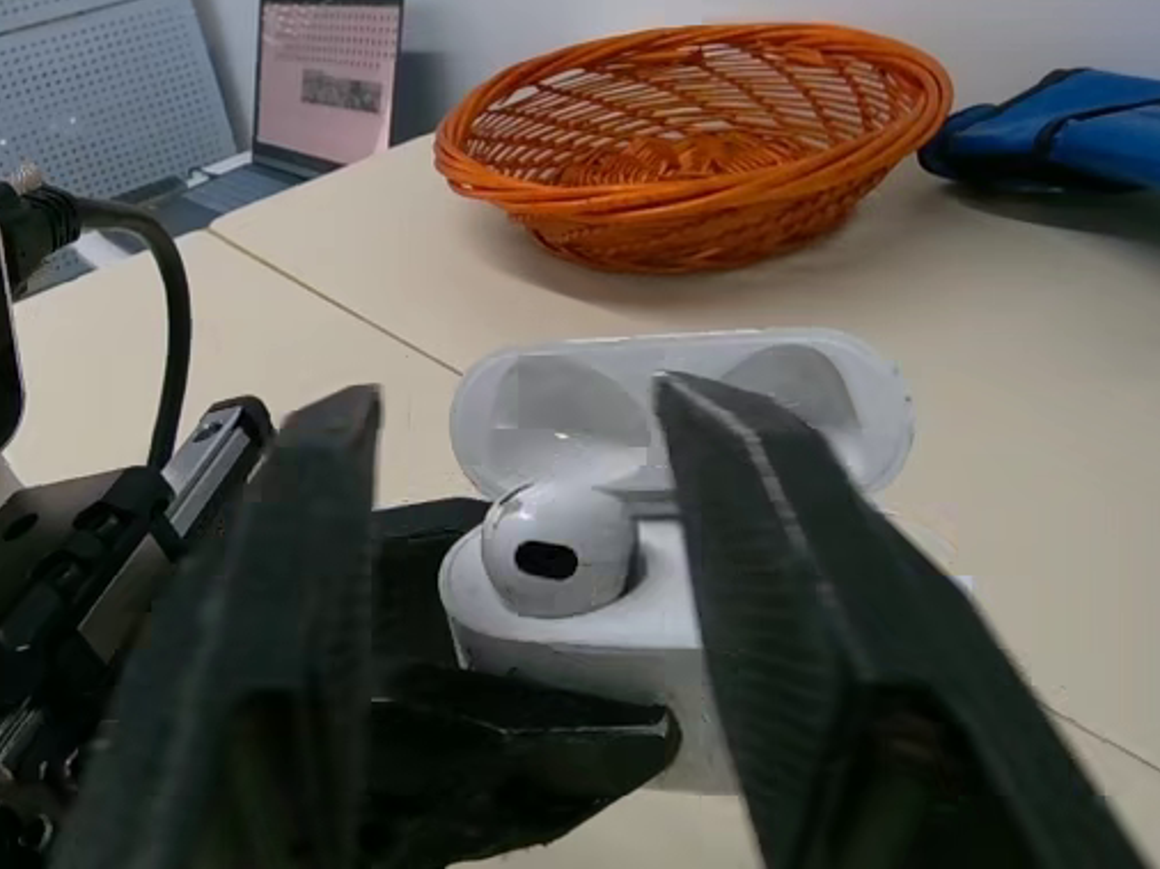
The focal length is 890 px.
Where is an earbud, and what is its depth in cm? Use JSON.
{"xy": [560, 542], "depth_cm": 10.9}
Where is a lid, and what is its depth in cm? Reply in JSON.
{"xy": [560, 409], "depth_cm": 12.5}
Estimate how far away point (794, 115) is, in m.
0.60
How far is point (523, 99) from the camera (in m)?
0.65
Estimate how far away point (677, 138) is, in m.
0.64
